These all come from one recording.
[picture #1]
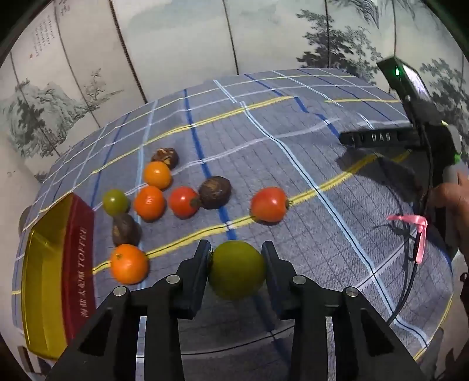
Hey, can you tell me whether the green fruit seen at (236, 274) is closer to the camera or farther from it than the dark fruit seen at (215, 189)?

closer

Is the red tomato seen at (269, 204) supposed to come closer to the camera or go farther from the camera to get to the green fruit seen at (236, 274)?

closer

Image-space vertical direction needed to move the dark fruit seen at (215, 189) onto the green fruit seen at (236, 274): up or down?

down

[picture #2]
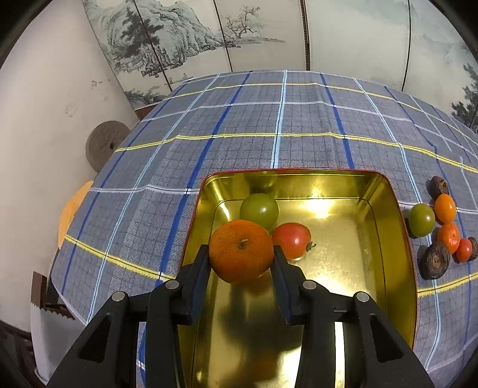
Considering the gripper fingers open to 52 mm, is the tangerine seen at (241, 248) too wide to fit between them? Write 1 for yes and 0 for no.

0

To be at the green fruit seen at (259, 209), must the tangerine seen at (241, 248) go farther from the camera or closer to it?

farther

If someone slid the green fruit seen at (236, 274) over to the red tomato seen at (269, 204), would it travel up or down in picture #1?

up

